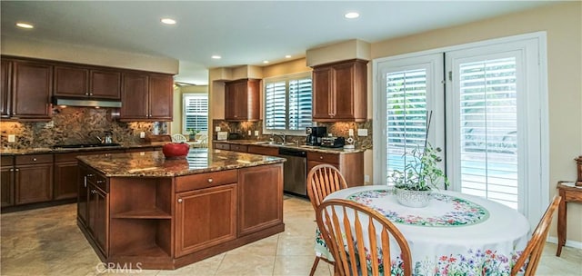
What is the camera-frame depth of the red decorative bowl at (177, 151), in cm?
336.7
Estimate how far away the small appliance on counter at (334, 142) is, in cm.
503.5
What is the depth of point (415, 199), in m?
1.946
